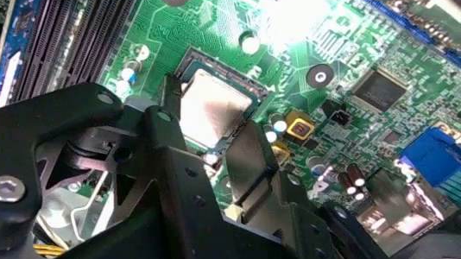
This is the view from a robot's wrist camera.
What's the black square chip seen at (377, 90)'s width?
The real width of the black square chip seen at (377, 90) is roughly 1.6cm.

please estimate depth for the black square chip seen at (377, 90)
The black square chip seen at (377, 90) appears at a camera distance of 15.9cm.

